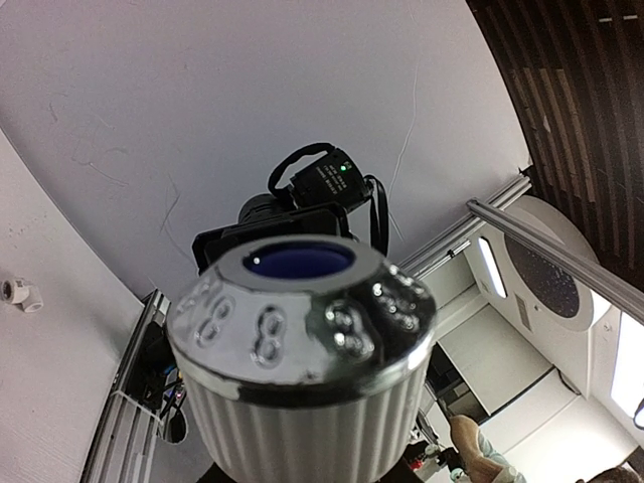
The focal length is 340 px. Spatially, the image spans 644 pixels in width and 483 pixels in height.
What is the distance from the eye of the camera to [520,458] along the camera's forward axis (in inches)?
127.46

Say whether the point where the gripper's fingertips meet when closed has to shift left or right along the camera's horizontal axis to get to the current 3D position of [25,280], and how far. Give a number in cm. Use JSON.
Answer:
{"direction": "left", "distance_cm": 41.6}

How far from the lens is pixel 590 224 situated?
6.668 ft

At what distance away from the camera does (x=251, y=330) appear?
55 mm

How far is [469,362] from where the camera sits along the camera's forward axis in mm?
4652

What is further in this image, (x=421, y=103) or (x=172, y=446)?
(x=421, y=103)

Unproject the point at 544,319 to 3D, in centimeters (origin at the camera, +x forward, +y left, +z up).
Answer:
(345.4, -283.5, -103.1)

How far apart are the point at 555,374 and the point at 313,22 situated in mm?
5167

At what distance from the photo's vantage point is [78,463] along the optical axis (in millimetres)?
304

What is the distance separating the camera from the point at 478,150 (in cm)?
71.1

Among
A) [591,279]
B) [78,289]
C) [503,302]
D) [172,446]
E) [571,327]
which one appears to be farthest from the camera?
[503,302]

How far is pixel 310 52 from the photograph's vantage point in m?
0.58

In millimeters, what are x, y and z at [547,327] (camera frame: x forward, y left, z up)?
(3456, -2905, -1142)

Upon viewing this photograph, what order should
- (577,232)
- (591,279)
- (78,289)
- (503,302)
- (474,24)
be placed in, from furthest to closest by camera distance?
(503,302) > (577,232) > (474,24) > (78,289) > (591,279)

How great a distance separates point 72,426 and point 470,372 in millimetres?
5316

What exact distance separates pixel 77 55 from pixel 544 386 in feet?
17.84

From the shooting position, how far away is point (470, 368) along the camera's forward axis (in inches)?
180.20

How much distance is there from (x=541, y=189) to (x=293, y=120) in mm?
2678

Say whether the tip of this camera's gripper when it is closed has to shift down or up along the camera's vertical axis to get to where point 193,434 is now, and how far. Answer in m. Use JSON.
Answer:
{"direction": "down", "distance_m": 0.316}

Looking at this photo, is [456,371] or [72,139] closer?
[72,139]

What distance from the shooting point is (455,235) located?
751 mm

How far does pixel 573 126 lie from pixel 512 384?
3835 mm

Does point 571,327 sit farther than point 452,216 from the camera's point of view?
Yes

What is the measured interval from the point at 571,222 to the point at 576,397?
9.562 feet

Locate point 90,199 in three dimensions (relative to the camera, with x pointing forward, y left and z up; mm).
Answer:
(601, 460, 73)

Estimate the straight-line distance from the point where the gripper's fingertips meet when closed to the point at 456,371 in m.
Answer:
5.62

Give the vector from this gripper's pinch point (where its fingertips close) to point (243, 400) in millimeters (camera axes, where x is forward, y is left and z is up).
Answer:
(-45, 11, 26)
